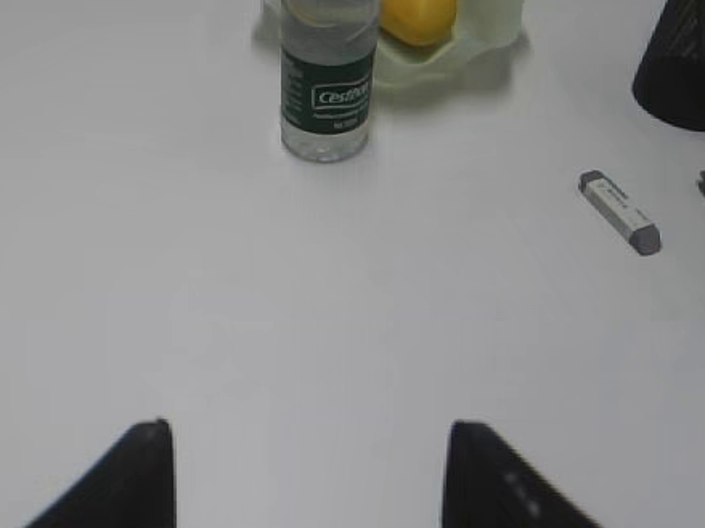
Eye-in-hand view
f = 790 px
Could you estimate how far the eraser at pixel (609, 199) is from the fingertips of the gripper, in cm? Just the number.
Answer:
42
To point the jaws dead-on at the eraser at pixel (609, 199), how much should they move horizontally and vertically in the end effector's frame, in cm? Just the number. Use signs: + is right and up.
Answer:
19, -6
